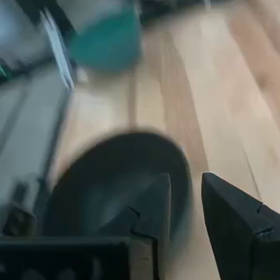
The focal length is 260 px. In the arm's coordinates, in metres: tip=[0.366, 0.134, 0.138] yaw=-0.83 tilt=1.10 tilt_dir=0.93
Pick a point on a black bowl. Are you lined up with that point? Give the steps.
Black bowl: at (116, 193)
Spot straight below the gripper: (235, 271)
Error right in the picture ≈ -0.114 m
Error up in the picture ≈ 0.084 m
Picture right, in the arm's axes = (cos(yaw), sin(yaw)) = (cos(-0.83), sin(-0.83)) = (0.675, -0.738)
Picture up, in the arm's axes = (-sin(yaw), cos(yaw)) = (0.738, 0.675)
Move = error right × picture right + error up × picture up = -0.114 × (0.675, -0.738) + 0.084 × (0.738, 0.675) = (-0.015, 0.141) m
New position = tip + move = (0.366, 0.134) + (-0.015, 0.141) = (0.351, 0.275) m
Distance to move = √((-0.015)² + 0.141²) = 0.142 m
Lined up (within 0.02 m)? 0.142 ≥ 0.02, so no
